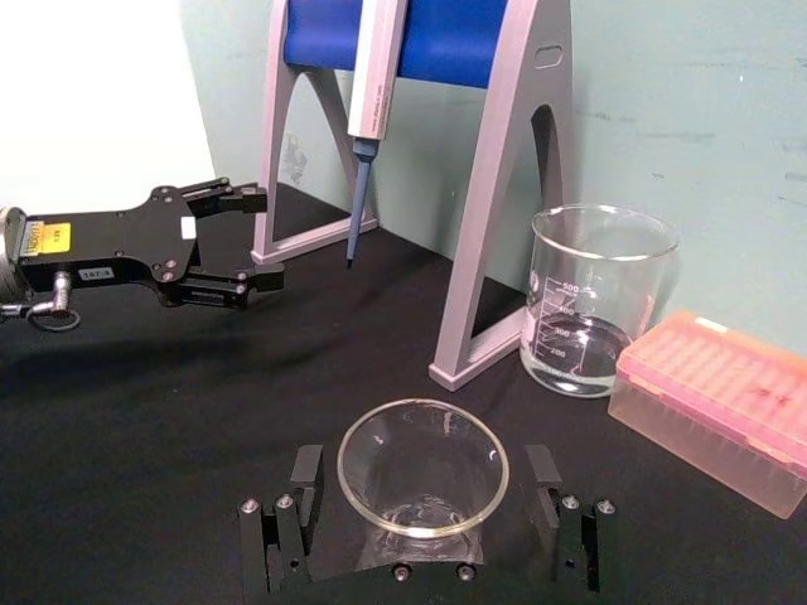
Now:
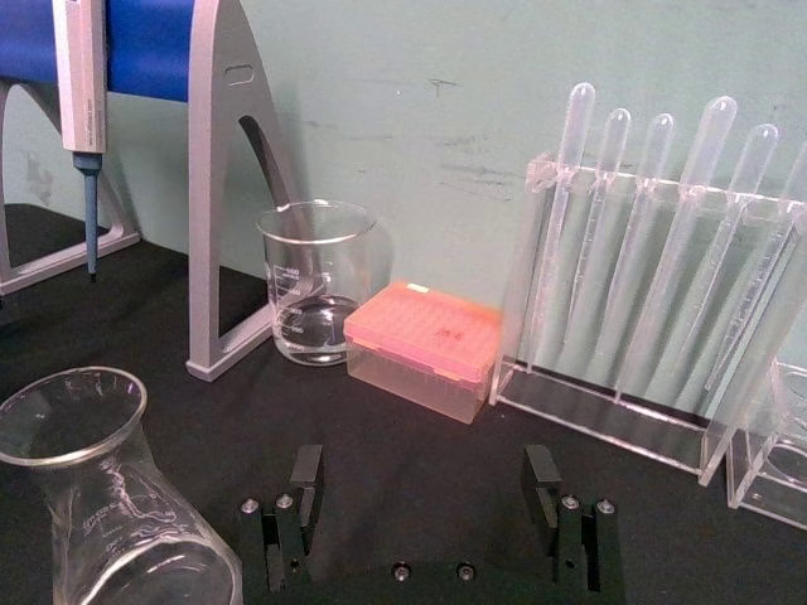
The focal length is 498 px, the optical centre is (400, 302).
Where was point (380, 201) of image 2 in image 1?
[674, 212]
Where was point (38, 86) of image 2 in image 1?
[318, 72]
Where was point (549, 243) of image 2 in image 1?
out of view
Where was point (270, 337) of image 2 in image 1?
[514, 351]
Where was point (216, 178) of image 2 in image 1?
[502, 173]
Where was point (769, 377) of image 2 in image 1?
out of view
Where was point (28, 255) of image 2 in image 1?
[282, 230]
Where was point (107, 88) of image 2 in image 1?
[397, 74]
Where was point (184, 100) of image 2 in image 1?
[481, 85]
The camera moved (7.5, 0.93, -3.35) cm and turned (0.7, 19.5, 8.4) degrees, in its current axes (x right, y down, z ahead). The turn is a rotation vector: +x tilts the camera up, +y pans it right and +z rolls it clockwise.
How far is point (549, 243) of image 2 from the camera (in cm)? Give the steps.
Match in image 1: out of view, so can't triangulate
Estimated depth: about 37.0 cm
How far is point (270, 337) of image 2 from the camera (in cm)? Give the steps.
Match in image 1: (514, 351)
Lens distortion: small
Without the rotation = (514, 351) rotated by (-0.7, -19.5, -8.4) degrees = (349, 352)
Shift in x = 349 - 270 = 79 px
Pixels from centre = 349 - 400 = -51 px
Depth = (focal length * move right - pixels from centre * move ahead) / shift = (498 * 7.5 - (-51) * (-3.35)) / 79 = (3735 - 170.85) / 79 = 3564.15 / 79 = 45.1 cm
